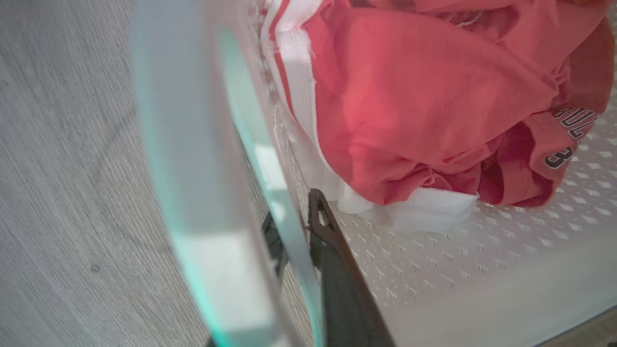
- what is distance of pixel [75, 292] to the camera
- Roughly 24.6 cm.
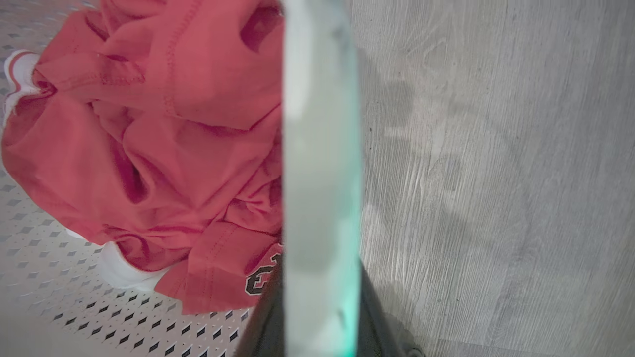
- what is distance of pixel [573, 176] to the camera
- Roughly 31.2 cm.
